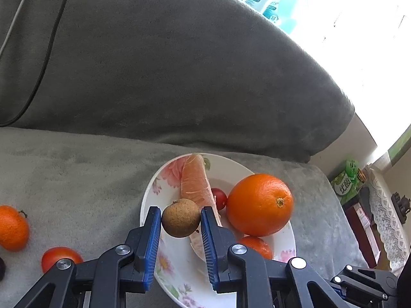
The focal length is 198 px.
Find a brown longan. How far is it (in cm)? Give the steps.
Position in the image: (180, 218)
Endpoints: (167, 232), (196, 203)
Span in the image = √((196 - 167)² + (232 - 203)²) = 41 px
True span ≈ 2.6 cm
Depth = focal length × true span / span in the image = 198 × 2.6 / 41 = 12.6 cm
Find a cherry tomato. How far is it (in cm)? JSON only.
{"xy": [56, 252], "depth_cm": 10.6}
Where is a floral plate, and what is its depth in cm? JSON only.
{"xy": [184, 300], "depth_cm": 11.4}
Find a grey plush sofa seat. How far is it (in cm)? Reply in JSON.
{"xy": [63, 172], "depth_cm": 16.6}
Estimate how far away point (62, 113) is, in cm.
19.9
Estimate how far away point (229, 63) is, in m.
0.203
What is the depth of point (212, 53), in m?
0.189
